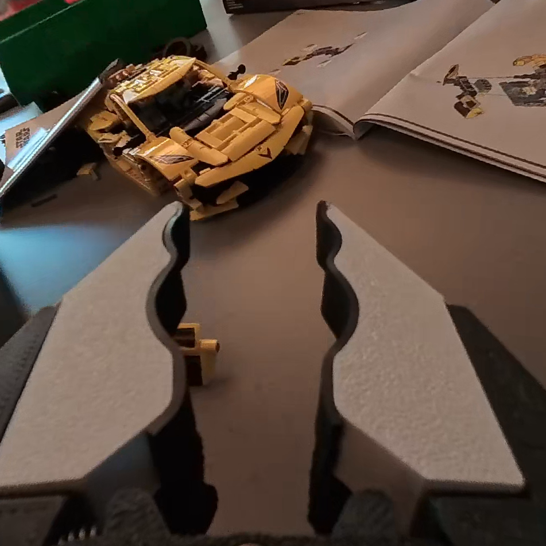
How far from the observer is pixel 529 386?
7.8 cm

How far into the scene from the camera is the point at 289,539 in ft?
0.18

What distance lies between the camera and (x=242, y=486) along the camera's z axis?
192mm

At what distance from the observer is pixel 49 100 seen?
1.919ft

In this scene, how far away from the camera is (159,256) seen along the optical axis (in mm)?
106

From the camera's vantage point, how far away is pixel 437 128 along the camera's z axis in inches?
11.30
